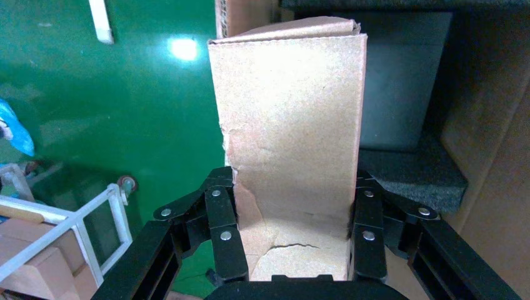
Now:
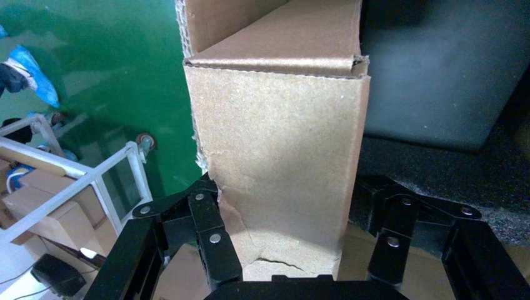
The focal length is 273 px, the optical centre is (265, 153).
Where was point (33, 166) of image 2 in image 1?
[7, 216]
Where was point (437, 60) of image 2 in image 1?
[375, 86]
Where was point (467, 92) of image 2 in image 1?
[399, 107]
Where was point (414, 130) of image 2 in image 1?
[368, 139]
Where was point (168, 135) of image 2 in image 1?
[149, 176]
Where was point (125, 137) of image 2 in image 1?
[105, 182]
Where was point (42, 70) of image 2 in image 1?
[19, 120]
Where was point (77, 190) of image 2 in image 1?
[57, 235]
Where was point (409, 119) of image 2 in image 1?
[363, 131]
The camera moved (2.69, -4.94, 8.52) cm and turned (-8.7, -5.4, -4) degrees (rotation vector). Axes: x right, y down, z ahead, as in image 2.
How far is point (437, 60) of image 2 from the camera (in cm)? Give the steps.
In image 1: (375, 86)
Lens distortion: small
With the camera's turn undone = (375, 86) rotated by (8.7, 5.4, 4) degrees = (419, 45)
Shift in x = 419 - 437 = -18 px
Pixels from centre = 419 - 265 = 154 px
Depth = (focal length * move right - pixels from centre * move ahead) / shift = (273 * 2.69 - 154 * 8.52) / (-18) = (734.37 - 1312.08) / (-18) = -577.71 / (-18) = 32.1 cm
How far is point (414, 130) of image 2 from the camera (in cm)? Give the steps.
In image 1: (368, 139)
Lens distortion: small
With the camera's turn undone = (368, 139) rotated by (8.7, 5.4, 4) degrees = (403, 104)
Shift in y = 104 - 130 = -26 px
Pixels from centre = 104 - 153 = -49 px
Depth = (focal length * move down - pixels from centre * move ahead) / shift = (273 * (-4.94) - (-49) * 8.52) / (-26) = (-1348.62 - (-417.48)) / (-26) = -931.14 / (-26) = 35.8 cm
